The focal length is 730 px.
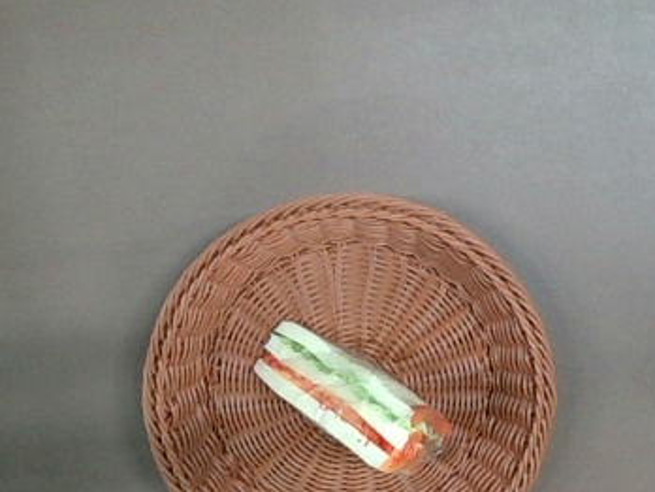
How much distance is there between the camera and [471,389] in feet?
1.82

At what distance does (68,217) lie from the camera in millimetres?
560

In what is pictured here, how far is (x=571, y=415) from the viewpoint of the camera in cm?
57.1

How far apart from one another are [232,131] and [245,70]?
0.147ft

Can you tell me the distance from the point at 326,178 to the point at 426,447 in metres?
0.21

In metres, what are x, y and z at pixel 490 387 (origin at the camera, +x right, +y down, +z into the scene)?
(0.126, 0.109, 0.553)

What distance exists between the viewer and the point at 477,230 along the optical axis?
1.829 ft

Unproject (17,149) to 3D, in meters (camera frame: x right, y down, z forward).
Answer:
(-0.231, -0.071, 0.556)

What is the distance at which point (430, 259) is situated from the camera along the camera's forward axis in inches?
21.16

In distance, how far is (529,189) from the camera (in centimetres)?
55.3

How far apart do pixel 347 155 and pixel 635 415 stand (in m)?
0.31

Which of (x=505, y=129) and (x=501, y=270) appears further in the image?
(x=505, y=129)

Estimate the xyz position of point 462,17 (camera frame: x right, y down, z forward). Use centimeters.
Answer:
(9.9, -16.6, 54.2)

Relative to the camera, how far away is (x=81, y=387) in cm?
57.3

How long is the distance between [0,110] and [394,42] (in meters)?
0.29

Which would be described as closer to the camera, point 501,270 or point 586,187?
point 501,270

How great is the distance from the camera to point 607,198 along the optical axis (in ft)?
1.82

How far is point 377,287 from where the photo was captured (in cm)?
54.9

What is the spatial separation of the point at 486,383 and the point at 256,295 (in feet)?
0.62

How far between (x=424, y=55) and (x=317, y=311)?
206 mm
